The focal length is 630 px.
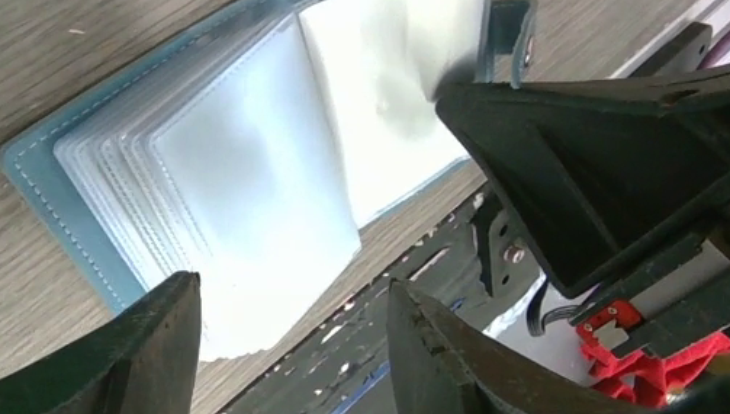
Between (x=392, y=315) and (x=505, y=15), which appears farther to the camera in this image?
(x=505, y=15)

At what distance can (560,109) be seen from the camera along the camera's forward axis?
19.1cm

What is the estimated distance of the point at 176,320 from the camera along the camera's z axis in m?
0.115

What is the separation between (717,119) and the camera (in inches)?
6.25

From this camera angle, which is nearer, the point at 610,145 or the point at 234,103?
the point at 234,103

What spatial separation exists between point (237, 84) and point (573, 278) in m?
0.115

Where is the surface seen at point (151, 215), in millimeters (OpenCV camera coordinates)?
(-54, 2, 154)

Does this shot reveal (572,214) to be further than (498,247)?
No

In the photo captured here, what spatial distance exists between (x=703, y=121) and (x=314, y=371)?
182mm

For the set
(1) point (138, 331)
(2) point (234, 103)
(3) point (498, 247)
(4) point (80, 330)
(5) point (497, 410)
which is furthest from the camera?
(3) point (498, 247)

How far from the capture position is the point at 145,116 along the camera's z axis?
0.142m

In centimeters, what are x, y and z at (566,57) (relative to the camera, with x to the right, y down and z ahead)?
(9.3, -7.0, 30.4)

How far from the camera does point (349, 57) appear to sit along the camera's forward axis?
0.190 meters

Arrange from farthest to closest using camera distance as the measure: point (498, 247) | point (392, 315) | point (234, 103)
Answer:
point (498, 247)
point (234, 103)
point (392, 315)

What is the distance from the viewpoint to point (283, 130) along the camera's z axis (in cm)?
17.6

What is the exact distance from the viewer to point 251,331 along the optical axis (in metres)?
0.202

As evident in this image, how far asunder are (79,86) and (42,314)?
0.220 ft

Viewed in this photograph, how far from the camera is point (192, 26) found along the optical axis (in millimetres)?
161

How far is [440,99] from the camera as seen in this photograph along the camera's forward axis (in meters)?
0.220

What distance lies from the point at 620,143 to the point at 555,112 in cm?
2.1

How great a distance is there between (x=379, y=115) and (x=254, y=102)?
5.9cm

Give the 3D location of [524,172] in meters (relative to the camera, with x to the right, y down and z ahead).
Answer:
(0.051, -0.011, 0.208)

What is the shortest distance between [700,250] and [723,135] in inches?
1.11
